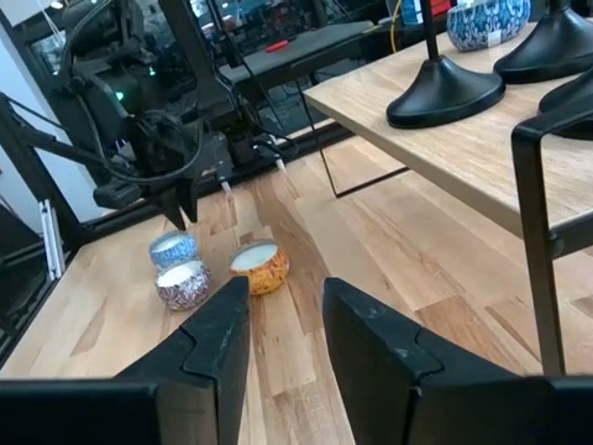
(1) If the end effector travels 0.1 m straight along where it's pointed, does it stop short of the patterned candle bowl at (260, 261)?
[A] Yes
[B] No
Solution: A
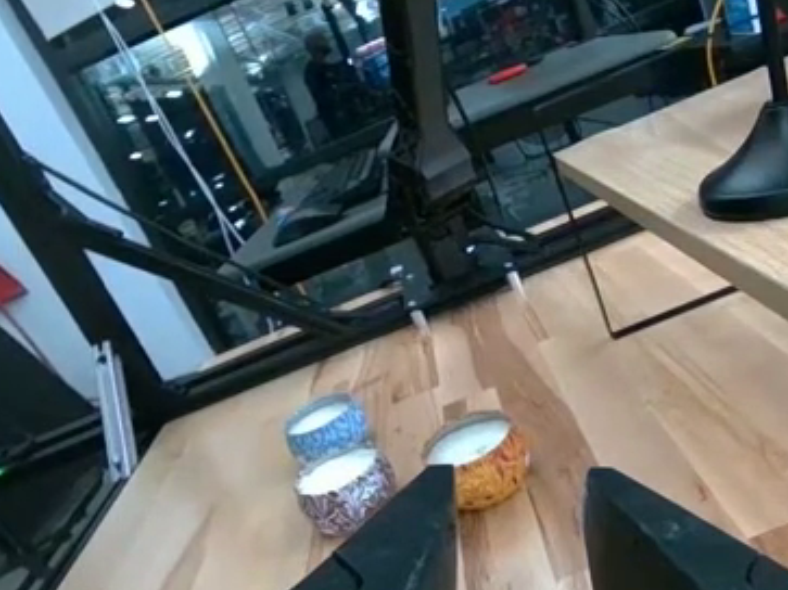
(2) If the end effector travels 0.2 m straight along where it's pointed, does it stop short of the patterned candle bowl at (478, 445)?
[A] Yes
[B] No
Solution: A
